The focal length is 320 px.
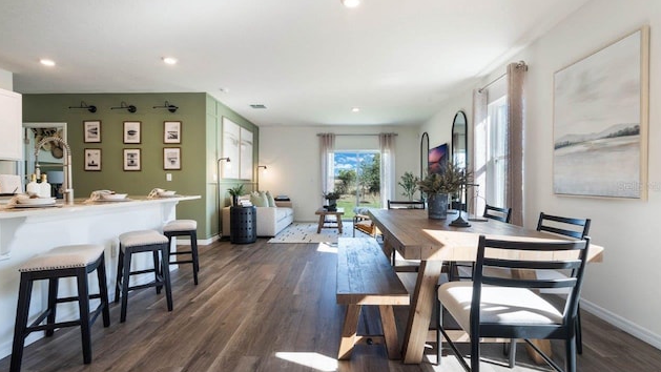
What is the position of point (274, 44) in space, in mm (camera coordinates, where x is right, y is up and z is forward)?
(-605, 1536, 3470)

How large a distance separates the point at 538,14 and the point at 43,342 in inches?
181

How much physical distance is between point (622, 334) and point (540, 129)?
186 centimetres

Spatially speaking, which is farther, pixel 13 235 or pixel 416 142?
pixel 416 142

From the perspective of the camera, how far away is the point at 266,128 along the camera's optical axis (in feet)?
28.5

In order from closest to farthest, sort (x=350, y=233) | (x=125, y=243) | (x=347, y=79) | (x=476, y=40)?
1. (x=125, y=243)
2. (x=476, y=40)
3. (x=347, y=79)
4. (x=350, y=233)

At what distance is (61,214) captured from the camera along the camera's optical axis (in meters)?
2.35

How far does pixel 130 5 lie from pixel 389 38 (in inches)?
93.4

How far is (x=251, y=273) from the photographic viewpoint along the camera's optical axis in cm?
378

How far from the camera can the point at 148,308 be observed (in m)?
2.74

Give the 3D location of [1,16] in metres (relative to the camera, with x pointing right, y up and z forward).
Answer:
(-2.95, 1.52, 2.87)

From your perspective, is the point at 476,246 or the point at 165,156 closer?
the point at 476,246

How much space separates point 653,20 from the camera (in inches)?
81.1

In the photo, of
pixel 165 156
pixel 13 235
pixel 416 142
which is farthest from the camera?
pixel 416 142

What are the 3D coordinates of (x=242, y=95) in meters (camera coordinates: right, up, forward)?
(-1.52, 1.57, 5.51)

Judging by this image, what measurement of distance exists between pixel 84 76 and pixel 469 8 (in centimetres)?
500

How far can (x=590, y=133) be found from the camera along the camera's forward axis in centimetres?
251

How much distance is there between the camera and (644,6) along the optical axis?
212 cm

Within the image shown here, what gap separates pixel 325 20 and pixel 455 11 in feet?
3.76

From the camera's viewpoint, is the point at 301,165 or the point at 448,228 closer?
the point at 448,228

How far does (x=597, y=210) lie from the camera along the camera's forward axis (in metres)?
2.51

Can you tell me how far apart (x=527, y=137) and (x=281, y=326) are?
3.09m

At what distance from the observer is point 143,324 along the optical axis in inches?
95.7
